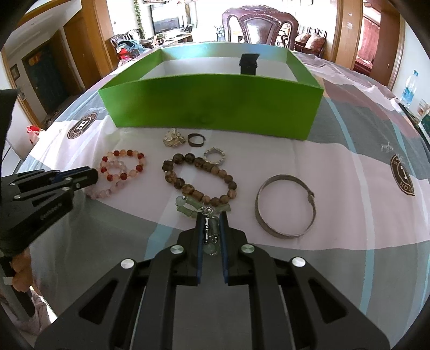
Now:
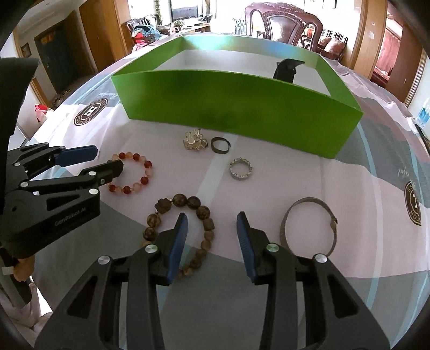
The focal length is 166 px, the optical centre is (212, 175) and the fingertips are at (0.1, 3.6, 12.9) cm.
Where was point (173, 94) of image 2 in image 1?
[152, 100]
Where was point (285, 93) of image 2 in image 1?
[253, 86]
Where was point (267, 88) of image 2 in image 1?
[236, 84]
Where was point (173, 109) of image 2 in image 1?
[154, 113]
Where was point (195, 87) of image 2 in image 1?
[173, 91]
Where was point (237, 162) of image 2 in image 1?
[210, 151]
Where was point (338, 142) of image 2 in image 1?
[307, 124]
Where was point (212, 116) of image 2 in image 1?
[190, 116]
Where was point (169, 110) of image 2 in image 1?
[151, 115]
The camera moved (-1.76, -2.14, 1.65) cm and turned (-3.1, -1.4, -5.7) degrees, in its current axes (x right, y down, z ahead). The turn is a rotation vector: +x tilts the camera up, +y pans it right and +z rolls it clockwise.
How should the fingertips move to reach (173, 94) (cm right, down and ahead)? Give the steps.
Match in image 1: (152, 100)
Lens distortion: too large to triangulate
Depth by eye ~ 15.3 cm
Right of the camera ~ -4.0 cm
Down from the camera ~ -8.3 cm
From the fingertips = (right, down, depth) - fingertips = (-4.0, -8.3, 15.3) - (0.1, 3.6, 12.9) = (-4.1, -11.9, 2.4) cm
Would the fingertips close on that exact spot? no
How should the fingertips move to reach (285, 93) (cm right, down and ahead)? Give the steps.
Match in image 1: (253, 86)
Lens distortion: too large to triangulate
Depth by eye ~ 11.7 cm
Right of the camera ~ 6.1 cm
Down from the camera ~ -6.8 cm
From the fingertips = (right, down, depth) - fingertips = (6.1, -6.8, 11.7) - (0.1, 3.6, 12.9) = (6.0, -10.4, -1.2) cm
Would the fingertips close on that exact spot? no
